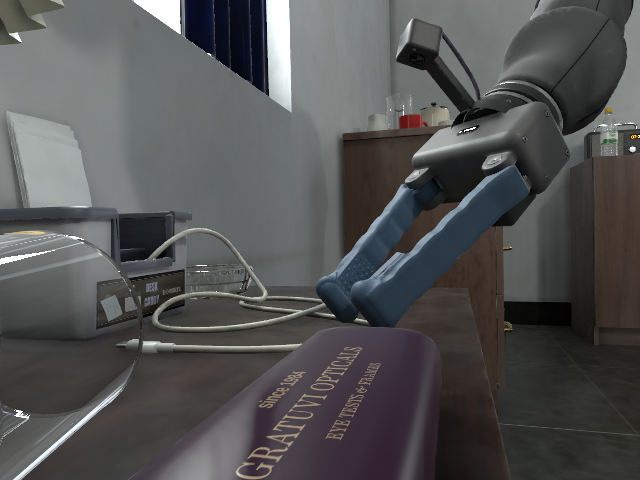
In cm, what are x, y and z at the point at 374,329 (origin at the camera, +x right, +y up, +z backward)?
(2.1, -3.5, -18.5)

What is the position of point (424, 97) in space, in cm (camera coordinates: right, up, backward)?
(56.8, 77.5, -258.5)

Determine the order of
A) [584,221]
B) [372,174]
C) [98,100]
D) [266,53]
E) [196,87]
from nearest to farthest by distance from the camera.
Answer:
[98,100] < [196,87] < [266,53] < [372,174] < [584,221]

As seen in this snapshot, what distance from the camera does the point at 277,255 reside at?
0.90 m

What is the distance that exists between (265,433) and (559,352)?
6.954 feet

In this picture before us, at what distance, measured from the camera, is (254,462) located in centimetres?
8.1

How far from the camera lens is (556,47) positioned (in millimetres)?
349

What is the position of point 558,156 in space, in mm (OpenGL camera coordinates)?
(151, 53, -302)

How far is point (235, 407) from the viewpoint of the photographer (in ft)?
0.35

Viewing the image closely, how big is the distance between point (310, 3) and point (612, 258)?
163.2 cm

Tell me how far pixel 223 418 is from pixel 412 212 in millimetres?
274

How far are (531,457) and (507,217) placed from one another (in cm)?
95.1

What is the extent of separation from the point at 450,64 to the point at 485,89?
0.23 metres

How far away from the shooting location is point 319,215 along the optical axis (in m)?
1.18

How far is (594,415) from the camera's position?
1.29 meters

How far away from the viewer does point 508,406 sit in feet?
4.47

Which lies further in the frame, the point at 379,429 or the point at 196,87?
the point at 196,87

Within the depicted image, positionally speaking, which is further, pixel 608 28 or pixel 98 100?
pixel 98 100

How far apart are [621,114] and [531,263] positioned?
33.17 inches

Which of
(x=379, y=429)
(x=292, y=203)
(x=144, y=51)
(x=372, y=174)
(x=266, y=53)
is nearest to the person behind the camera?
(x=379, y=429)

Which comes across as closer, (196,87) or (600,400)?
(196,87)

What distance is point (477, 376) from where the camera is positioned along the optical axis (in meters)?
0.22

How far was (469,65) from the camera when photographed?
2.52 metres
